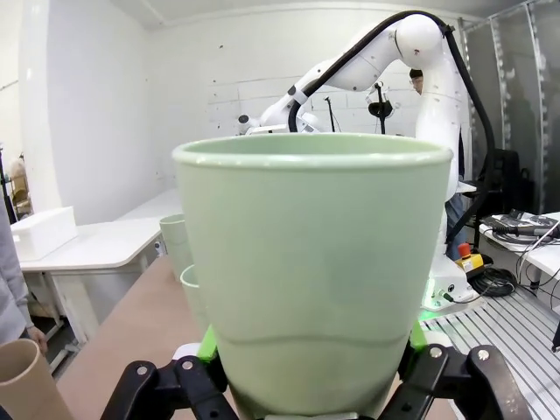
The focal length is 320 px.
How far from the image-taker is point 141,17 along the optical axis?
2616 millimetres

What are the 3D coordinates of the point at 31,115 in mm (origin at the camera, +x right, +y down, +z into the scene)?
(-1506, -610, 1415)

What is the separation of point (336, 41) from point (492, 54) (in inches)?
73.83

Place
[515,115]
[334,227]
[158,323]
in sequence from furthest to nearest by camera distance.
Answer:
[515,115] → [158,323] → [334,227]

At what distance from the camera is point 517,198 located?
7.174 ft

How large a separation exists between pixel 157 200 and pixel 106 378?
6.990 feet

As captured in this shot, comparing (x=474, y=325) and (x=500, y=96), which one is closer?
(x=474, y=325)

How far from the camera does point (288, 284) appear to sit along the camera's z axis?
0.067m

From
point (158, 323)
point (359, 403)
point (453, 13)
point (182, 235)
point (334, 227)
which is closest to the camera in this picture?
point (334, 227)

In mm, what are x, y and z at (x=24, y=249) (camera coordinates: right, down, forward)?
(-1077, 137, 1020)

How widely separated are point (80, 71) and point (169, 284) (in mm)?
1942

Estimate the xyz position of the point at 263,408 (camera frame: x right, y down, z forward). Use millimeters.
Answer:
(-6, 61, 89)

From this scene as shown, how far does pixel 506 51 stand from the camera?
251.3 cm

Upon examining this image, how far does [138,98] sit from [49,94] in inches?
56.30

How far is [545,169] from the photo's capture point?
2.315 metres

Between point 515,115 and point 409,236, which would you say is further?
point 515,115

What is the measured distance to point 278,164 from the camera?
0.057 meters

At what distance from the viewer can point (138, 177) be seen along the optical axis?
9.030 feet

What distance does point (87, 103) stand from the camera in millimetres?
1886

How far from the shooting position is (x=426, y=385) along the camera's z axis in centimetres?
7.7

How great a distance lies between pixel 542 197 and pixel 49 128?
4092 mm

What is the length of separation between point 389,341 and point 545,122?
3456mm

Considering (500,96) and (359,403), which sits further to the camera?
(500,96)
